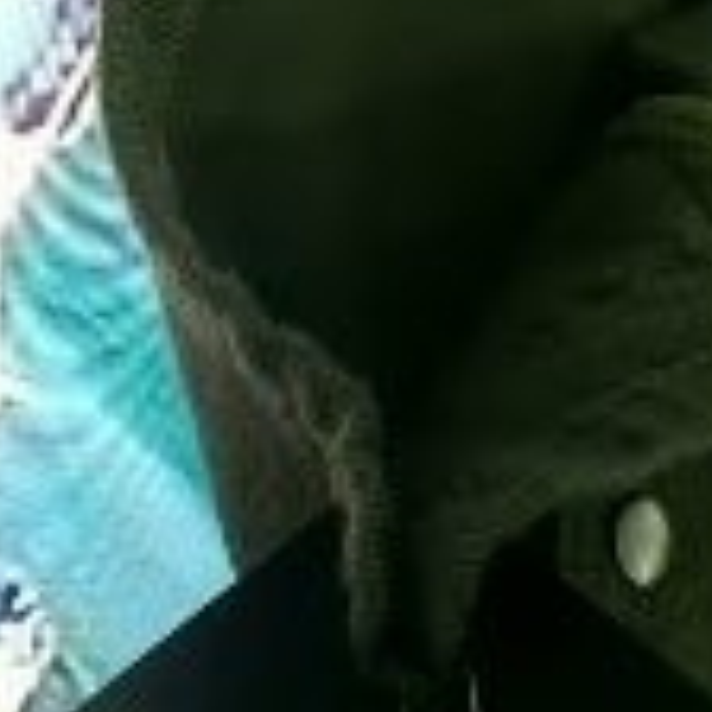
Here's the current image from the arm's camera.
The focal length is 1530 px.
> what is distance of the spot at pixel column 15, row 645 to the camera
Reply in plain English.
Its depth is about 19.0 cm.
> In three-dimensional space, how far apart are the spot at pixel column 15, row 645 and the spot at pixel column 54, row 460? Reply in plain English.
That's roughly 2.3 cm.
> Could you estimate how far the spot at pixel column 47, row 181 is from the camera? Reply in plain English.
The camera is 19.3 cm from the spot at pixel column 47, row 181.
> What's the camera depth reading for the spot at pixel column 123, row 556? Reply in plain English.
20.1 cm or so.
